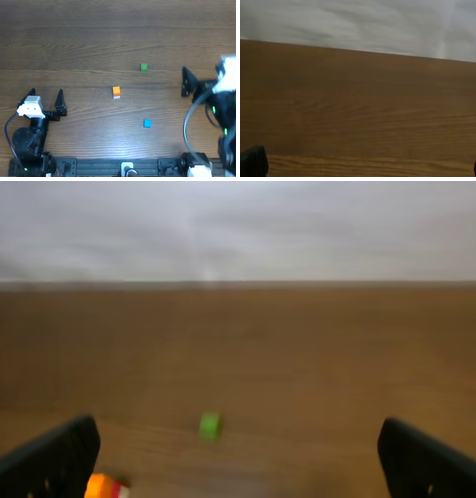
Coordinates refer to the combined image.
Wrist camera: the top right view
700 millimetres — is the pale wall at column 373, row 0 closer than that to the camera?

Yes

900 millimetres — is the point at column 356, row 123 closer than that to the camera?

Yes

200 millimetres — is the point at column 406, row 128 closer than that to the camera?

No

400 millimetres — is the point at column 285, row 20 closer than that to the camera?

No

